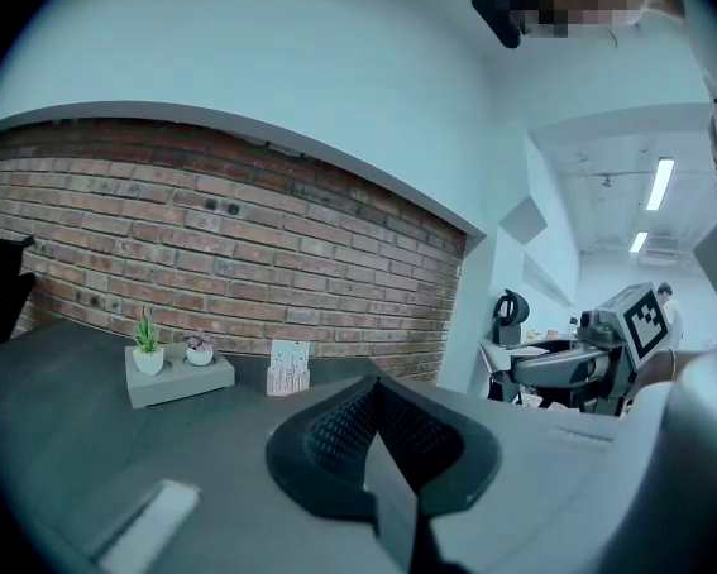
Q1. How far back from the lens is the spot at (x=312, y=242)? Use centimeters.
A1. The range from the camera to the spot at (x=312, y=242) is 62 centimeters.

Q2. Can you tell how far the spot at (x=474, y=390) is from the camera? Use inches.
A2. The camera is separated from the spot at (x=474, y=390) by 32 inches.

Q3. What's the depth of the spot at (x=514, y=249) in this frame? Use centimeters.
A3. From the lens, the spot at (x=514, y=249) is about 87 centimeters away.

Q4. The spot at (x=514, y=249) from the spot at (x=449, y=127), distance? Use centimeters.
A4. From the spot at (x=514, y=249) to the spot at (x=449, y=127) it is 73 centimeters.

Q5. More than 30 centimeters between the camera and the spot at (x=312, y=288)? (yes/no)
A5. yes

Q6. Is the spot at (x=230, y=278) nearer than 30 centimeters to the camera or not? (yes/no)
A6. no

